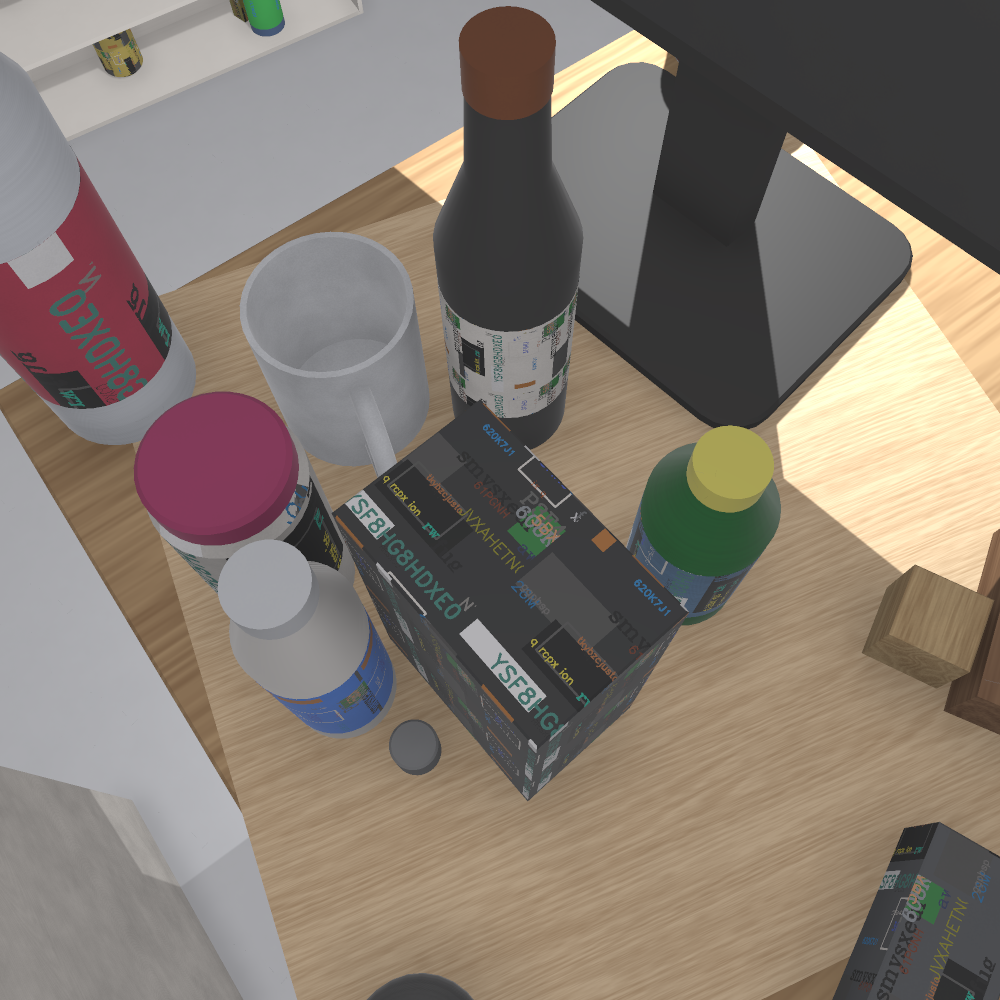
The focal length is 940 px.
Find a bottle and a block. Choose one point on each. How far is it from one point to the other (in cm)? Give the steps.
Bottle: at (508, 232), depth ≈ 34.4 cm
Block: at (928, 627), depth ≈ 41.7 cm
Offset in the image plane ≈ 24.1 cm
Depth offset = 41.7 - 34.4 = 7.3 cm
Distance = √(offset in the image plane² + depth offset²) = √(24.1² + 7.3²) = 25.2 cm
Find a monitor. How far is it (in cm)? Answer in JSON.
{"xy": [805, 249], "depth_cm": 52.9}
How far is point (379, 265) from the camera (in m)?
0.445
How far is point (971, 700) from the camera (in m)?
0.414
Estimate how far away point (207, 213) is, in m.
1.565
